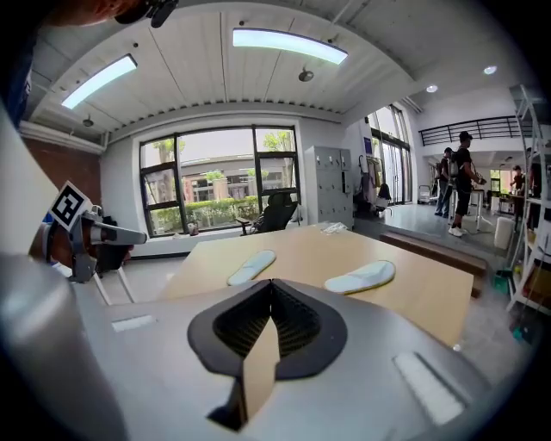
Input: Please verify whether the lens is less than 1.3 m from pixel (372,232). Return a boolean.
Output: False
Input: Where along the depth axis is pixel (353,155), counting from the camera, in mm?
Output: About 2702 mm
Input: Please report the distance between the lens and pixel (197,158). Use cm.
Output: About 221.9 cm
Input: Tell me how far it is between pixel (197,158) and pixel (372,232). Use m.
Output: About 3.849 m
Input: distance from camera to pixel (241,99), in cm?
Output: About 181.0 cm
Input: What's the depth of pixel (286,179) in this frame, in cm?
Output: About 275.1 cm
